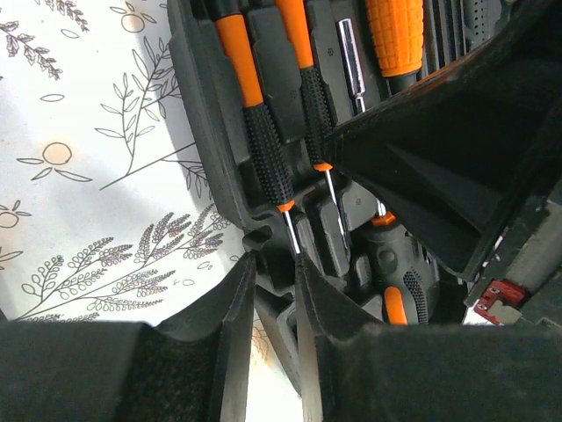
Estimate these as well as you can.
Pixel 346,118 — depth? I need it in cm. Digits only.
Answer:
15.9
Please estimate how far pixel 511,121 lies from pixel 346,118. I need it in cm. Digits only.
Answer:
8.8
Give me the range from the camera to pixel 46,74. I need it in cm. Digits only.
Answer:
11.4
